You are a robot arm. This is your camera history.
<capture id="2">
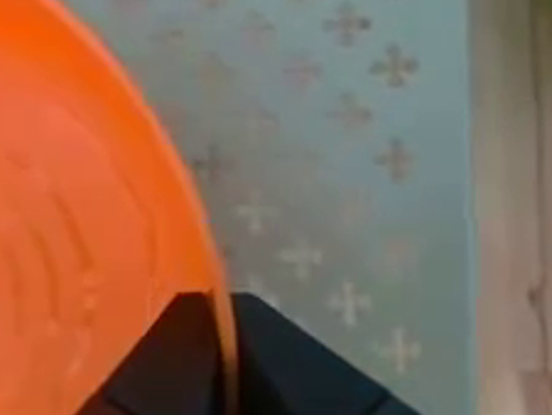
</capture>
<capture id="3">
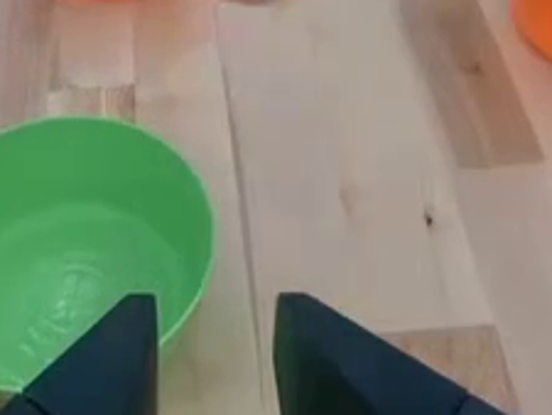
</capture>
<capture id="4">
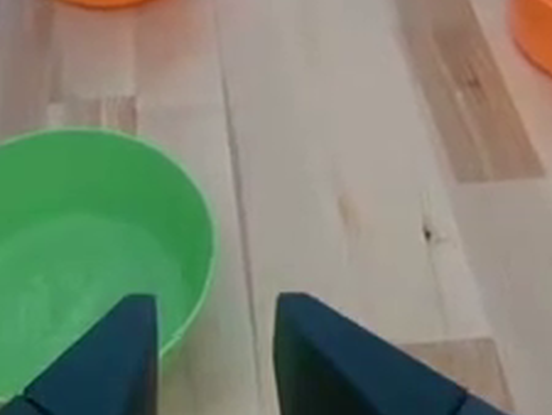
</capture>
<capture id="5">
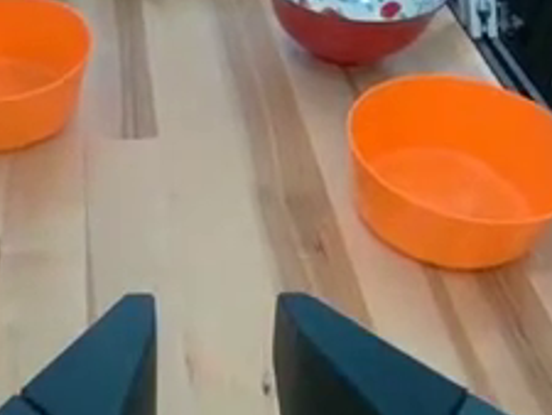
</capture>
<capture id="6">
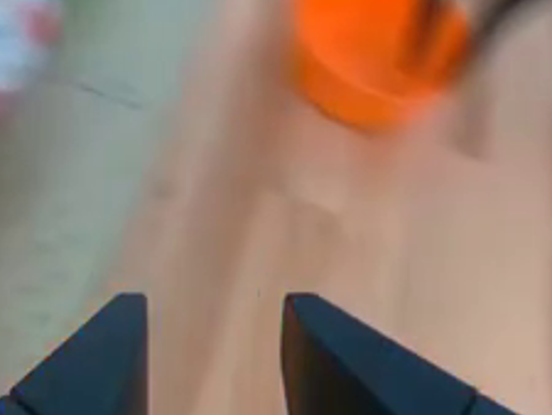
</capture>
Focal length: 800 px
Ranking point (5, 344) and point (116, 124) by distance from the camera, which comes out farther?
point (116, 124)
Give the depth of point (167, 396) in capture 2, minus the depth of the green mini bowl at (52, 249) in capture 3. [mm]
-254 mm
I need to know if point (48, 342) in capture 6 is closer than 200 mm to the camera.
no
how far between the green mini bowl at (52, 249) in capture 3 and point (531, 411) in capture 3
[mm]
193 mm
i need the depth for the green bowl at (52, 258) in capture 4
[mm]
330 mm
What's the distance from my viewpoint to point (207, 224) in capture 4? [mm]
297 mm
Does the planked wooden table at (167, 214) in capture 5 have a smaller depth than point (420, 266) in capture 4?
no
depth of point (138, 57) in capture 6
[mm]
498 mm
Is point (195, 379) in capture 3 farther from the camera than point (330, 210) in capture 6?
no
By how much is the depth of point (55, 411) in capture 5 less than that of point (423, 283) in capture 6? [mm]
409 mm
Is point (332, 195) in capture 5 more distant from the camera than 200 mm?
yes
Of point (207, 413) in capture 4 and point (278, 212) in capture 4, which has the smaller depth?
point (207, 413) in capture 4
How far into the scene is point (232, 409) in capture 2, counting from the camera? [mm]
91 mm
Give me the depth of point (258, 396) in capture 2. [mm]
84 mm
